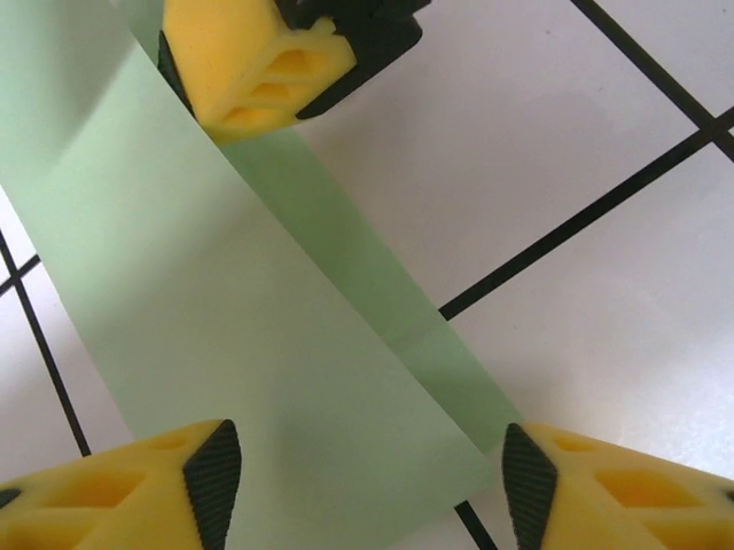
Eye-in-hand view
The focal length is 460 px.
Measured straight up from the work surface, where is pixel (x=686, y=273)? around 0.0 centimeters
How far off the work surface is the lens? around 12.0 centimeters
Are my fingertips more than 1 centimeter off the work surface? yep
